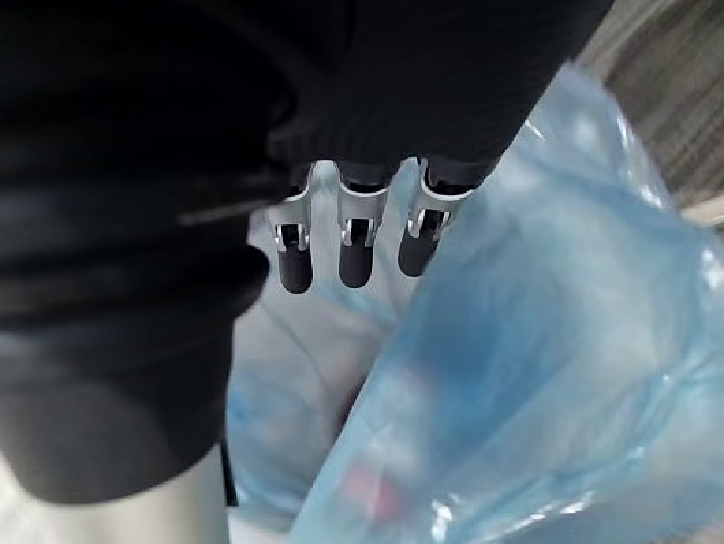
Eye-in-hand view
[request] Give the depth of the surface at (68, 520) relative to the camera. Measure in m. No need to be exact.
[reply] 0.06
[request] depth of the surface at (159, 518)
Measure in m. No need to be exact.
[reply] 0.06
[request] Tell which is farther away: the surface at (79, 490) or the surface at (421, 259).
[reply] surface at (421, 259)
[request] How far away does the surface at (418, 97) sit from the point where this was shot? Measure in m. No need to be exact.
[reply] 0.07
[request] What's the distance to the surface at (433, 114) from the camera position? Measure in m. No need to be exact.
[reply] 0.07
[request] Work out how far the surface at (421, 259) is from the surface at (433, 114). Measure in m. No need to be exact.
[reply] 0.10
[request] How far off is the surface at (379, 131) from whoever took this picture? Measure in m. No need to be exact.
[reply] 0.07
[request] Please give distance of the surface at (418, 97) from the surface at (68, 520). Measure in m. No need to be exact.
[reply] 0.08
